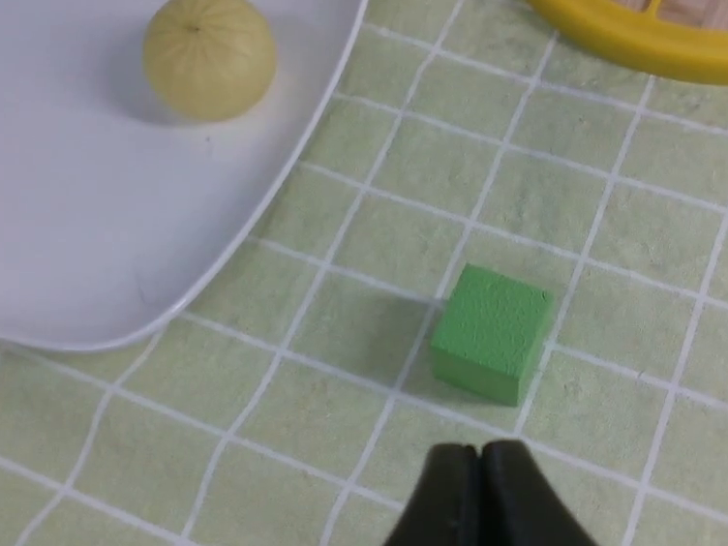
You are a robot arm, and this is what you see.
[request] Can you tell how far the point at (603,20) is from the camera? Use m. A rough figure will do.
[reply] around 0.38 m
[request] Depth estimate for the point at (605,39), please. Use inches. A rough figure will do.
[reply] around 15 in
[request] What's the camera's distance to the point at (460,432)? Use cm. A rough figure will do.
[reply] around 32 cm
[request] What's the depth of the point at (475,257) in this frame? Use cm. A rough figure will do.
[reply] around 35 cm
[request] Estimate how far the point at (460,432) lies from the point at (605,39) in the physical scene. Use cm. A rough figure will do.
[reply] around 19 cm
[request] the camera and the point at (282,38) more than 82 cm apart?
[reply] no
